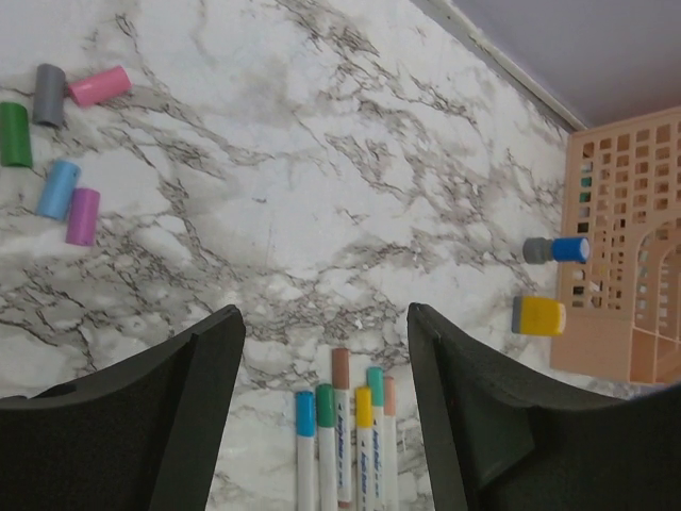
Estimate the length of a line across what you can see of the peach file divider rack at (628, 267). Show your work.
Physical size ≈ 31.7 cm
Edge pixels: (615, 124), (615, 379)
Size in the image = 379 − 124 = 255 px
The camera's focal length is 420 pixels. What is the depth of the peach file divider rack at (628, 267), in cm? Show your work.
Depth = focal length × physical size / size in the image = 420 × 31.7 / 255 = 52.2 cm
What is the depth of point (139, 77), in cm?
24.6
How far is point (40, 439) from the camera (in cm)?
5.0
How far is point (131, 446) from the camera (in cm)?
7.1
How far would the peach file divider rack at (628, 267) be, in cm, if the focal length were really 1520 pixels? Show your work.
Depth = focal length × physical size / size in the image = 1520 × 31.7 / 255 = 189.0 cm
